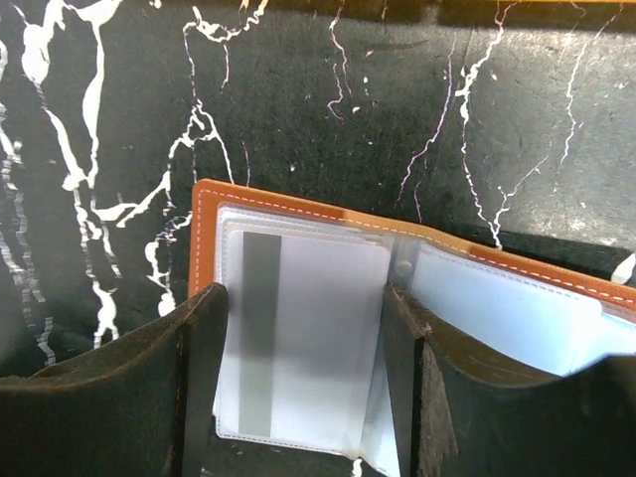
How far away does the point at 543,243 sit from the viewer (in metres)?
0.133

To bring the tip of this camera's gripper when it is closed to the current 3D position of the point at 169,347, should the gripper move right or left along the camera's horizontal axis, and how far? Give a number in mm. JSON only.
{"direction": "left", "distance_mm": 26}

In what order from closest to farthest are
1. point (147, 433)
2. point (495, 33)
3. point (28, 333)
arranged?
point (147, 433) → point (495, 33) → point (28, 333)

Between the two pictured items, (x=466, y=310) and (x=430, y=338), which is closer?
(x=430, y=338)

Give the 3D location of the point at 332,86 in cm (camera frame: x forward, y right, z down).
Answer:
(13.7, 0.5, -4.8)

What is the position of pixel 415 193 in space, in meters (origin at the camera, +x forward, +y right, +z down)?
(0.140, 0.032, -0.015)

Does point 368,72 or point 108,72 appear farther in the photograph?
point 108,72

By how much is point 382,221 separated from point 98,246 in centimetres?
12.4

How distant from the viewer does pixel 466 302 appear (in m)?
0.131

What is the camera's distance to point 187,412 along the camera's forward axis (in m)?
0.095

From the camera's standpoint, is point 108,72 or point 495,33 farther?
point 108,72

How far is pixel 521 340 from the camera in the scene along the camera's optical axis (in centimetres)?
12.7

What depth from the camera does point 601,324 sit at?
12.0 centimetres

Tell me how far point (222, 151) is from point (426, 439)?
11.6 cm

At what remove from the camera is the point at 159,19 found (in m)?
0.146

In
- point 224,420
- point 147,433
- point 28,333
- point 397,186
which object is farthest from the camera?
point 28,333

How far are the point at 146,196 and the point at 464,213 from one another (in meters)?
0.120

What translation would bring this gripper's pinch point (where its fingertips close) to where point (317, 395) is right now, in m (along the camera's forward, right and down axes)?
(0.012, 0.005, 0.040)

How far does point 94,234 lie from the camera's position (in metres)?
0.186

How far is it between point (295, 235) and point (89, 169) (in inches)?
3.69

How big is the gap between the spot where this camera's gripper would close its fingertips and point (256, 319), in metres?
0.020

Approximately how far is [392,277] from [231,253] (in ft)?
0.180

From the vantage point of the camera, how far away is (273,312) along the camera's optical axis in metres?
0.151

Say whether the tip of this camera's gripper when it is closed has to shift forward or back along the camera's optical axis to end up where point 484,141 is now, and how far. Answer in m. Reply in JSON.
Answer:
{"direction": "back", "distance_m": 0.021}

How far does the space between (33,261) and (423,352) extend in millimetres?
194

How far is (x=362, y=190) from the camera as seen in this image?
0.145 meters

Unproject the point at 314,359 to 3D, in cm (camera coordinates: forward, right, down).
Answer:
(15.6, -0.1, 4.4)
